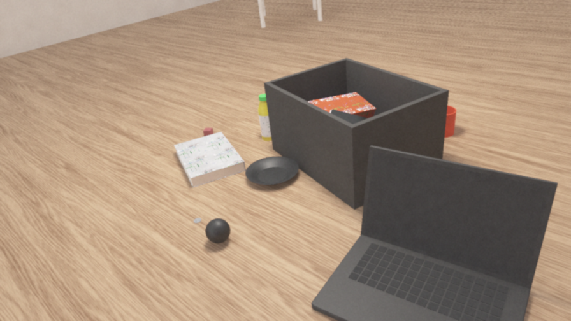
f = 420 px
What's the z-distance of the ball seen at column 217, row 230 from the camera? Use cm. About 93.1 cm.
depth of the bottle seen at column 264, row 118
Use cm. 133.8 cm.
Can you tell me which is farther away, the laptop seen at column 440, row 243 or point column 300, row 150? Point column 300, row 150, by depth.
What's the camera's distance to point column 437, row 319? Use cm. Close to 71.7 cm.
